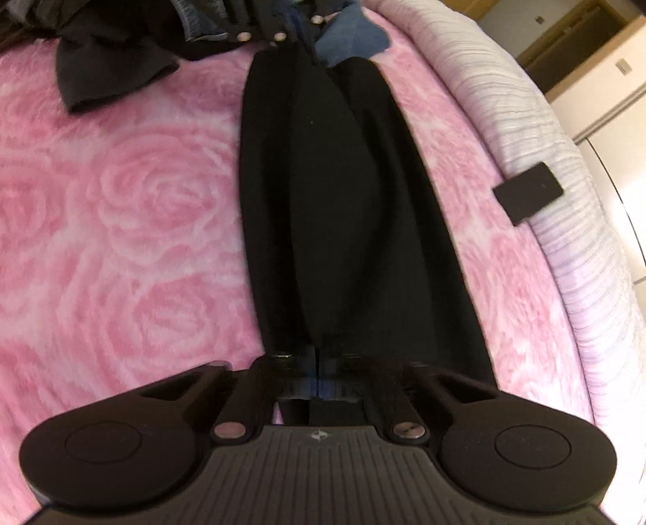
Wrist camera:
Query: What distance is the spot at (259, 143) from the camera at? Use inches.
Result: 8.0
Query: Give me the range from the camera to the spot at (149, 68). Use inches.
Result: 7.0
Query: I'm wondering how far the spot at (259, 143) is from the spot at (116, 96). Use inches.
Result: 5.4
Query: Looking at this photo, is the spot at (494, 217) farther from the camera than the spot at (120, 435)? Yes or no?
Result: yes
